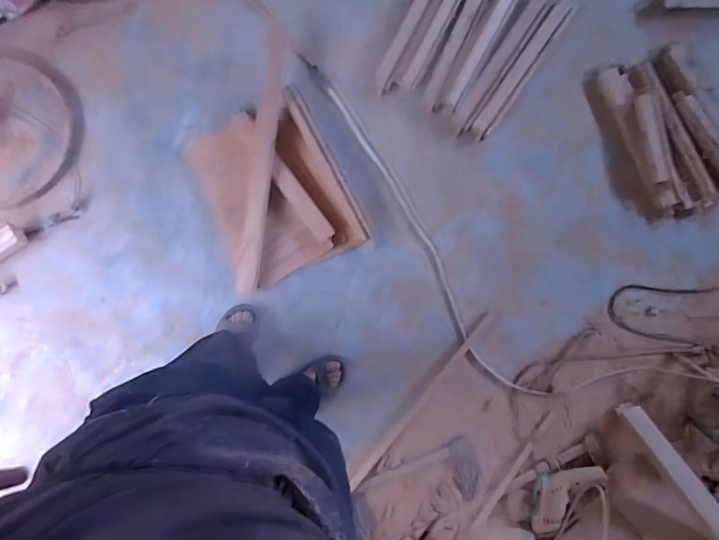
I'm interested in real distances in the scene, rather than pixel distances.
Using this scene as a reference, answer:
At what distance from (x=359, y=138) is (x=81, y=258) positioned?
904 millimetres

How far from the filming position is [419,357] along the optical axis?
135.1 cm

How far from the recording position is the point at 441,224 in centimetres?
135.4

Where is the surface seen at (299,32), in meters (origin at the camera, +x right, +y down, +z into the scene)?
(-0.185, -0.728, 1.382)

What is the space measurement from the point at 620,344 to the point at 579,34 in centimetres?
93.3

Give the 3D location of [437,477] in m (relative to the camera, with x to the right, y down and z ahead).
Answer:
(0.225, 0.604, 1.329)

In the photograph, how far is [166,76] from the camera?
1.358m

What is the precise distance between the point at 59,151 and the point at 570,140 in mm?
1499

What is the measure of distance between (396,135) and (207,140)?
562 millimetres

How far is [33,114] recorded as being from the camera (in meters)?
1.271

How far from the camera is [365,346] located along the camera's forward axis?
135.3cm

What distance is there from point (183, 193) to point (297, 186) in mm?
343

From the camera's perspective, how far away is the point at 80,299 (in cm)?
134.0

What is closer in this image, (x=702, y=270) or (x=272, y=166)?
(x=272, y=166)

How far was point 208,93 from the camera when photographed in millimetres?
1355

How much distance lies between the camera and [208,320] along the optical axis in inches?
50.73

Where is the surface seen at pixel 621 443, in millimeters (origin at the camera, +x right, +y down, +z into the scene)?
(790, 523, 1381)

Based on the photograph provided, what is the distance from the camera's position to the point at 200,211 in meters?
1.319

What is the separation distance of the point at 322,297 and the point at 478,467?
0.674 m
